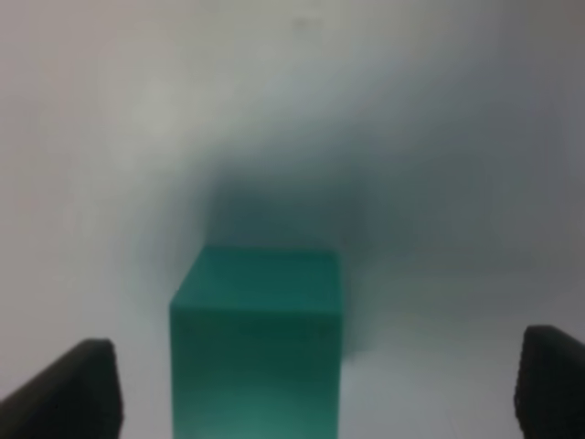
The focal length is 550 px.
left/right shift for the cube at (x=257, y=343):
Left: 13mm
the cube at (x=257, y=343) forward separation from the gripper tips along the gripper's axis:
11mm
